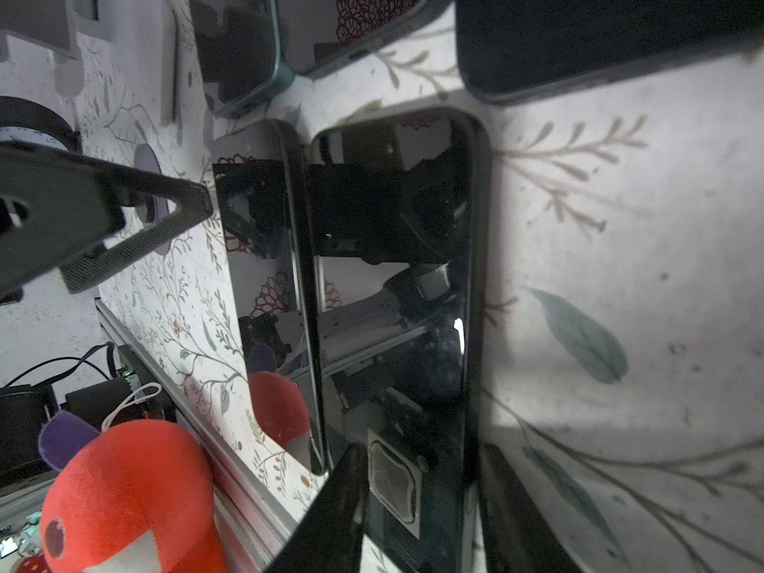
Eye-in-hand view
<question>To aim the TCP right at the phone at (543, 46), is that up or down in the image?</question>
<answer>Up</answer>
<question>In the left-right direction, how far is the phone at (543, 46) from the fingers?</question>
<answer>25 mm right</answer>
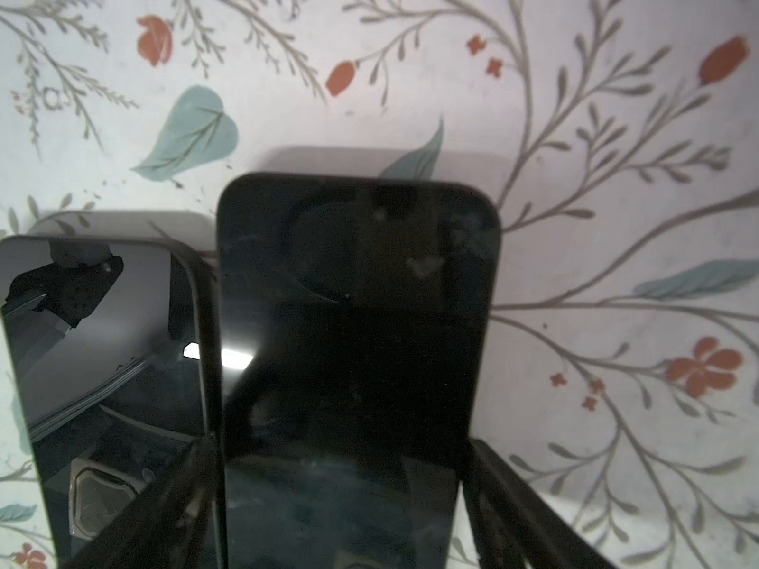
<question>To aim the TCP right at the phone at (358, 265), is that up or down in the image?</question>
<answer>Up</answer>
<question>In the left-right direction, how far is the phone at (358, 265) from the fingers?</question>
<answer>6 mm right</answer>
